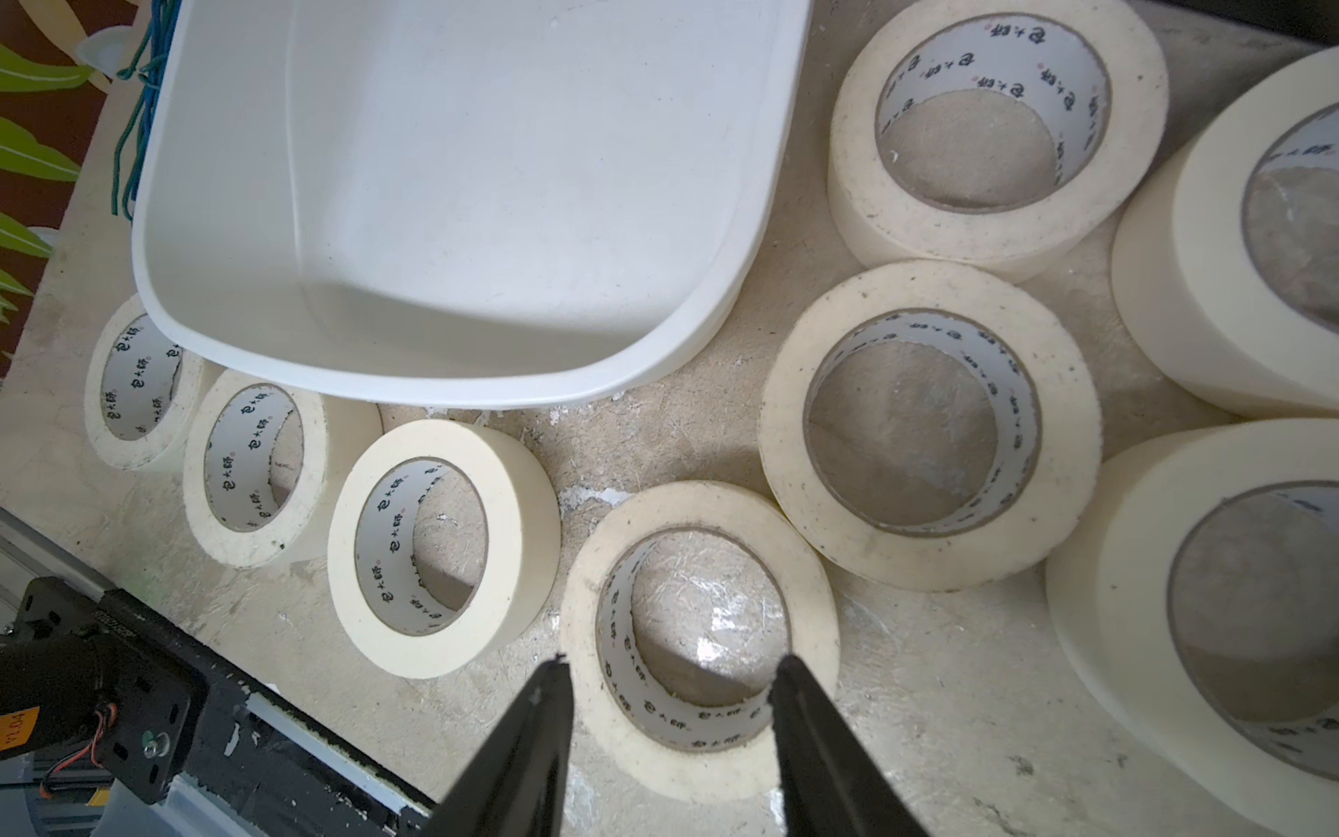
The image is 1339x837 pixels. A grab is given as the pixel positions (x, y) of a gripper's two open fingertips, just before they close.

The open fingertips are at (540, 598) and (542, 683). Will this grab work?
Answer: No

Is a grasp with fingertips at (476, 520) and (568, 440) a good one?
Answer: No

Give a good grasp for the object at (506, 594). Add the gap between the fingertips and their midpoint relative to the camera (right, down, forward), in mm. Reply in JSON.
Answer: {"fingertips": [[461, 589], [467, 681]], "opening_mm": 43, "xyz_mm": [-106, 107, 248]}

